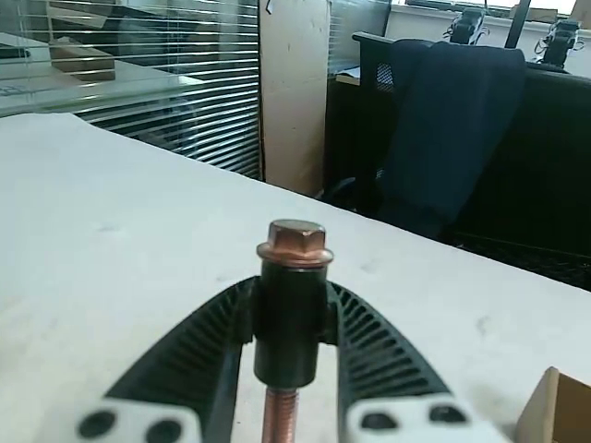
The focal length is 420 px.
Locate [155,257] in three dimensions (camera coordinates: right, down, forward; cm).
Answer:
(-12.9, 3.0, 36.2)

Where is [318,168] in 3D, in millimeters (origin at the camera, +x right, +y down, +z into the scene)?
(71, -277, 2152)

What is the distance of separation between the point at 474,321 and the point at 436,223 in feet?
0.762

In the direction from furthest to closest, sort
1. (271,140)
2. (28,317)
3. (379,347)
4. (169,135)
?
(271,140) → (169,135) → (28,317) → (379,347)

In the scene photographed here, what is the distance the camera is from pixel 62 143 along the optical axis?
0.573m

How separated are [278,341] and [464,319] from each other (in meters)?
0.265

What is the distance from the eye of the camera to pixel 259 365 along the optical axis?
0.127 meters

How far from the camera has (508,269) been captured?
1.400 ft

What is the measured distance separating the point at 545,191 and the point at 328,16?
4.955ft

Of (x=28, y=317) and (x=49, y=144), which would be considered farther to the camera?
(x=49, y=144)

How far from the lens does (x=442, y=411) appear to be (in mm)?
77

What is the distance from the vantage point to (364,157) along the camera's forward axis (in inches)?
29.42

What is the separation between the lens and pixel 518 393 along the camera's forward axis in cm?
28.2

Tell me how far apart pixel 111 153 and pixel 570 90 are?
573mm

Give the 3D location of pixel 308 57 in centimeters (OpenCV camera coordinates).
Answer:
(1.9, -69.4, 176.3)

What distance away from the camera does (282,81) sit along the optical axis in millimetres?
1609

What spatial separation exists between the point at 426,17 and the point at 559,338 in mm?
3213

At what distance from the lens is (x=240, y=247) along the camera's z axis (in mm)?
395

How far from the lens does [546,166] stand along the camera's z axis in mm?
571

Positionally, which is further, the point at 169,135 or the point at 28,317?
the point at 169,135

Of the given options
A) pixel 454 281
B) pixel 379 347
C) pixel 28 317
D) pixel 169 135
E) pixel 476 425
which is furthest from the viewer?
pixel 169 135

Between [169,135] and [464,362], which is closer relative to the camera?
[464,362]

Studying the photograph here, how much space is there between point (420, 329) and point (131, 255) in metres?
0.248
